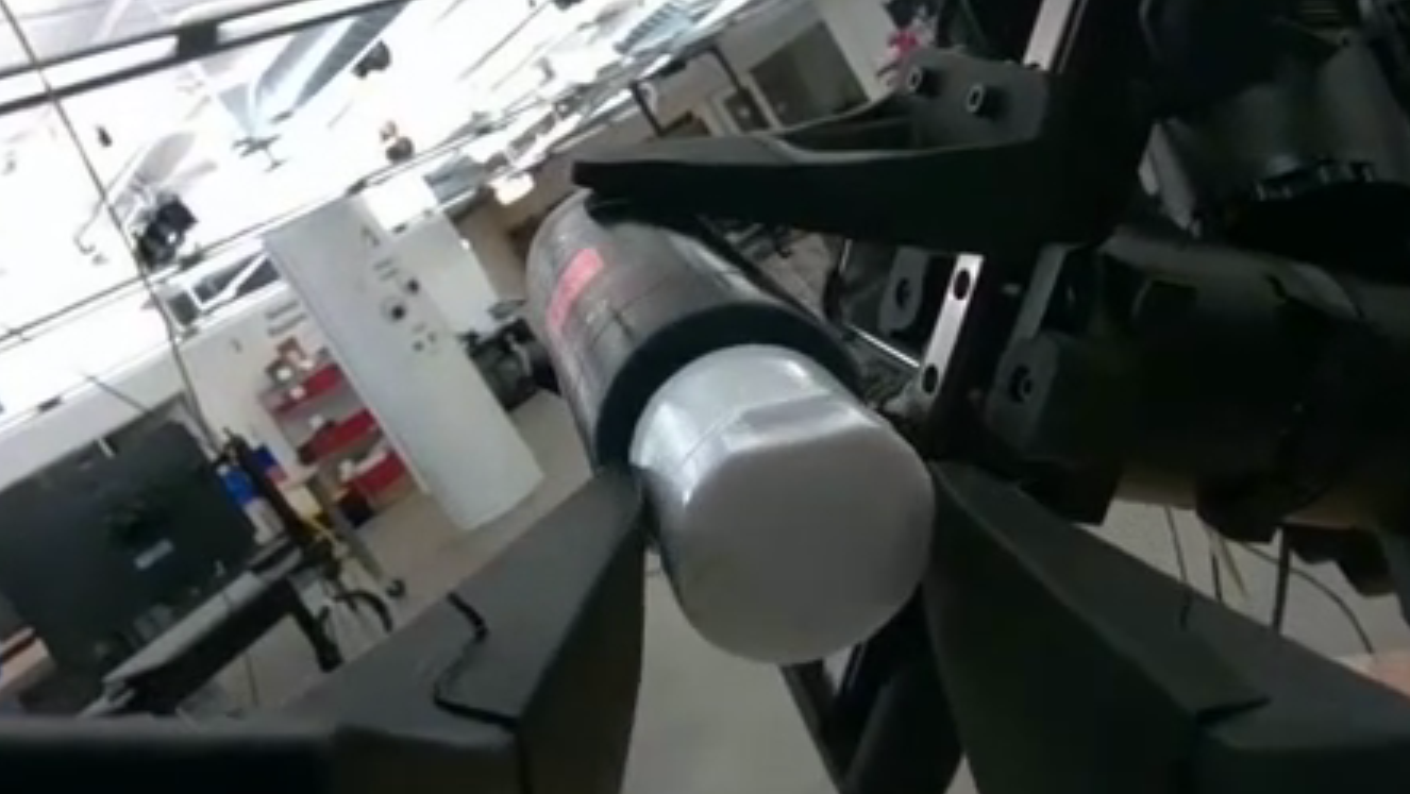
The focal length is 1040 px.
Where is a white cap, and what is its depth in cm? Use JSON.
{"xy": [789, 486], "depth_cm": 9.5}
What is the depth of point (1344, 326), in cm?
18.4
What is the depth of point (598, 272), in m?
0.142
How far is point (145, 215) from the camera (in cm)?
441.2
